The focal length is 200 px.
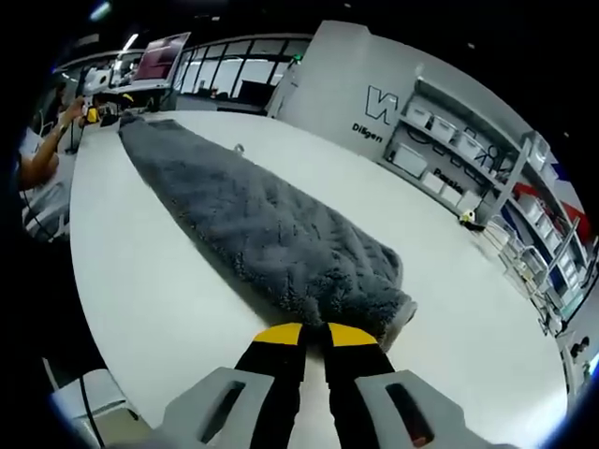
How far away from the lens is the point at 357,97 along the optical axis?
2.23 meters

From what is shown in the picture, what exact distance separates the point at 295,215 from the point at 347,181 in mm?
296

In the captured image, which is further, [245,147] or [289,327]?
[245,147]

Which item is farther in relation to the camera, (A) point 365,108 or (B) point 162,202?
(A) point 365,108

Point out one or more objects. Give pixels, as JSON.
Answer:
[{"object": "towel", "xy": [253, 224]}]

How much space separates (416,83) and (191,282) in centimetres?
262.4

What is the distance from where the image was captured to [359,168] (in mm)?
695

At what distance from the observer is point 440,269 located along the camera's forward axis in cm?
27.9

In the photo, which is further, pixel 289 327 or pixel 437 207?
pixel 437 207

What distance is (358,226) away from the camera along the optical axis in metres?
0.28

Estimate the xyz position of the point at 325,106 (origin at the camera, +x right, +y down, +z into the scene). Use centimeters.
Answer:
(22.2, -182.6, 241.7)

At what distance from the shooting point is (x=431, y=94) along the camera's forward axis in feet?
5.20

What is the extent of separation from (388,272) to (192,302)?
7.57 inches

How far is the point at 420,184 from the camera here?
1.89m

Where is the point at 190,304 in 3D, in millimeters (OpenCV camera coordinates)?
(-79, 47, 107)

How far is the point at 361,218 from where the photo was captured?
316 mm

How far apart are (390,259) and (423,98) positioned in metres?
2.79

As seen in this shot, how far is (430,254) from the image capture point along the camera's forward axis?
311mm
